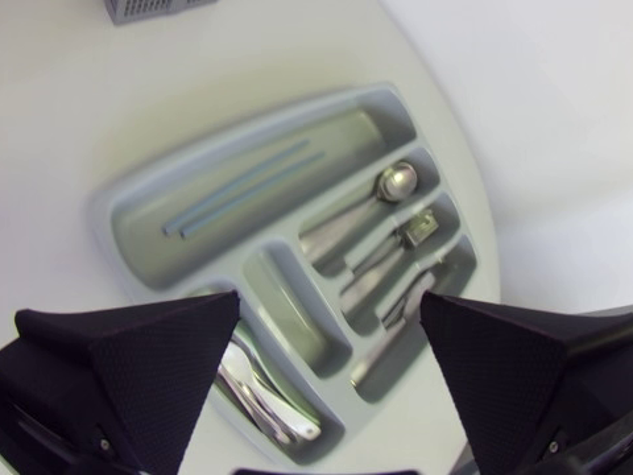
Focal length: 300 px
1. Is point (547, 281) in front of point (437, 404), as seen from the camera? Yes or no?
no
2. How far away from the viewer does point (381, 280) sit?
32.8 cm
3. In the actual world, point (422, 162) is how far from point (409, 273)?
14.2 cm
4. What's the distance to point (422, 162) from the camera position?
35.8 cm
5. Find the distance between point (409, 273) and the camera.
33.3 cm
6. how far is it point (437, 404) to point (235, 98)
47.3 cm
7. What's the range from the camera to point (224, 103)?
26.6 cm
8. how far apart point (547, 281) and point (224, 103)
82.2 cm
